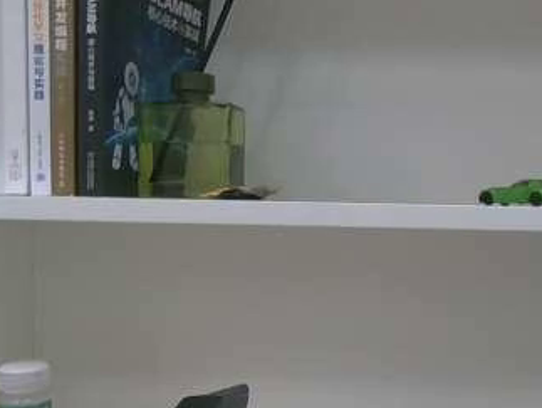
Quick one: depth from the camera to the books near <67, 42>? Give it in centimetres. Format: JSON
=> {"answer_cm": 58.8}
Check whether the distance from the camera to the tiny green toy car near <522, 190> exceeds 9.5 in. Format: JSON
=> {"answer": true}
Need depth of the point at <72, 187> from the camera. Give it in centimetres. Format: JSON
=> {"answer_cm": 58.9}
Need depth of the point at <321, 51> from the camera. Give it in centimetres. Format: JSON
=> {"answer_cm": 74.3}
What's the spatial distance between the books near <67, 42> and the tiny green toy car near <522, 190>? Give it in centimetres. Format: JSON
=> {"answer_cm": 40.9}
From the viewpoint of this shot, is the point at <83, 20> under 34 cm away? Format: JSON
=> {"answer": false}
